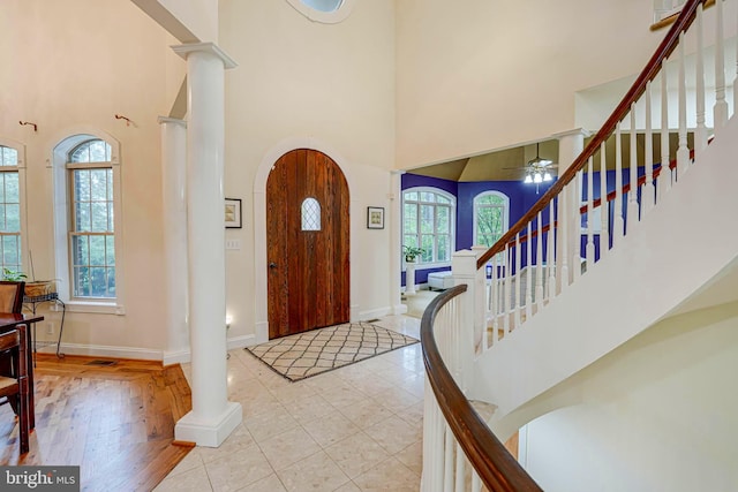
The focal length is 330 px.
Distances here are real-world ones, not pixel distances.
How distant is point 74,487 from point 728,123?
3.46 metres

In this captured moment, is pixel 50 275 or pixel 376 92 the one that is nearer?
pixel 50 275

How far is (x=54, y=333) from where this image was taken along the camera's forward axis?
11.9 ft

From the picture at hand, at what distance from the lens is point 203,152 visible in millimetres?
2020

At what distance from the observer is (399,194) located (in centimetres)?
527

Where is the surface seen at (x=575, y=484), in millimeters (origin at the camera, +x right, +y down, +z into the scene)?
(1911, 2204, 3064)

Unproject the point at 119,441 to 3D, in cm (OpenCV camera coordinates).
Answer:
(-153, 120, 204)

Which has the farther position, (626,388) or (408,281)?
(408,281)

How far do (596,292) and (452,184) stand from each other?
632cm

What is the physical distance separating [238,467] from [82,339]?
117 inches

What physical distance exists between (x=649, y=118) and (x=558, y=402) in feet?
7.24

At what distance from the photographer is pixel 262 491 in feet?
5.38

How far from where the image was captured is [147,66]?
337 centimetres

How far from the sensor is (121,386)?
9.18 ft

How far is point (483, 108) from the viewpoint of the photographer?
3.91m

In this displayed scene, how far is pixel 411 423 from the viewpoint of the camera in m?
2.25

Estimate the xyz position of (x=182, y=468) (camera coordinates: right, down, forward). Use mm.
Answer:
(-1004, 1200, 1789)

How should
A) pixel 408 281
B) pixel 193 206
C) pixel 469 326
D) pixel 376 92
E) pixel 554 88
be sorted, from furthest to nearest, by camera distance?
pixel 408 281, pixel 376 92, pixel 554 88, pixel 469 326, pixel 193 206

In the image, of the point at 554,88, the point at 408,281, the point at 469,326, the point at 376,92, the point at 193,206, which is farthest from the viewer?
the point at 408,281

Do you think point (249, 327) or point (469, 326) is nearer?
point (469, 326)

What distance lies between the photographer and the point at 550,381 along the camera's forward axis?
7.40 feet

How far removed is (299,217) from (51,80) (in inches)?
115

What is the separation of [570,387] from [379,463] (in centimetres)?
189
